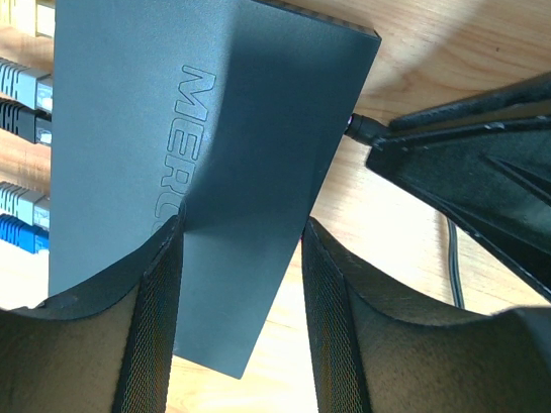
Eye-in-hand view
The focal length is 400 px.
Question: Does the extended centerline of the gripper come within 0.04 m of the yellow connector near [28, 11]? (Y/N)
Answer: N

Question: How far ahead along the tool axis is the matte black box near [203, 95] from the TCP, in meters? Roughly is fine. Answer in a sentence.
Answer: I'd say 0.02 m.

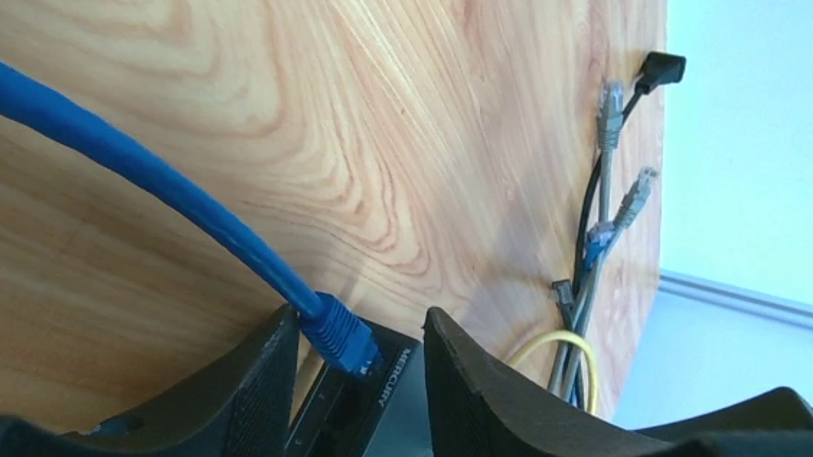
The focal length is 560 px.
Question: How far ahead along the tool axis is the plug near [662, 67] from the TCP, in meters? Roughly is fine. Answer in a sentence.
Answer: I'd say 0.28 m.

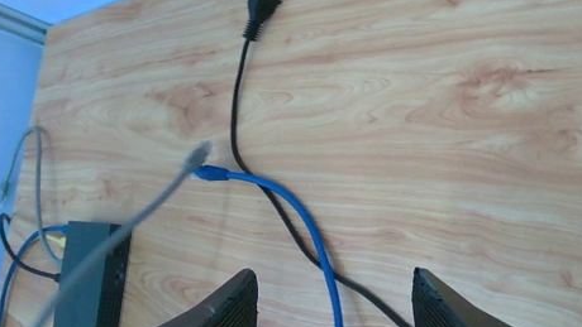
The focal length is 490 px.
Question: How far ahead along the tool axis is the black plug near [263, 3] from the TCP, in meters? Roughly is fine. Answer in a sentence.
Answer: I'd say 0.33 m.

